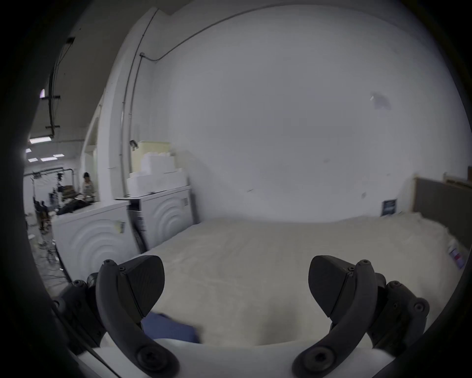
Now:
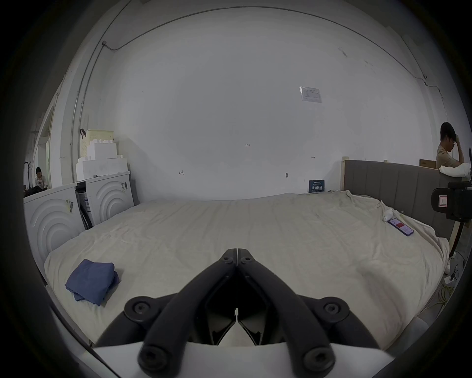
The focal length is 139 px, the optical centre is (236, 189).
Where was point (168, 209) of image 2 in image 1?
[238, 234]
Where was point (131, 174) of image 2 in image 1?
[192, 188]
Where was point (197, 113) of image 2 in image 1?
[266, 124]
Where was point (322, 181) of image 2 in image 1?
[395, 201]
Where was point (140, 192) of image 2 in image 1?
[201, 208]
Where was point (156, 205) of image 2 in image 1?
[222, 226]
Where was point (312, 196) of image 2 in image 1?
[388, 221]
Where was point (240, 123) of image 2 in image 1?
[315, 137]
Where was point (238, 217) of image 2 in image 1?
[325, 251]
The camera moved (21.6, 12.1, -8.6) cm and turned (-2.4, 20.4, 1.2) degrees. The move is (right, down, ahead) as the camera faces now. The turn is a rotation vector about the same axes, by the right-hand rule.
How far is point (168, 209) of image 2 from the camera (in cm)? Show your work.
In image 1: (238, 234)
Lens distortion: too large to triangulate
Depth by eye ≈ 98.2 cm
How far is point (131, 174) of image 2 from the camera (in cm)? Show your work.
In image 1: (192, 188)
Lens distortion: too large to triangulate
Depth by eye ≈ 130.6 cm
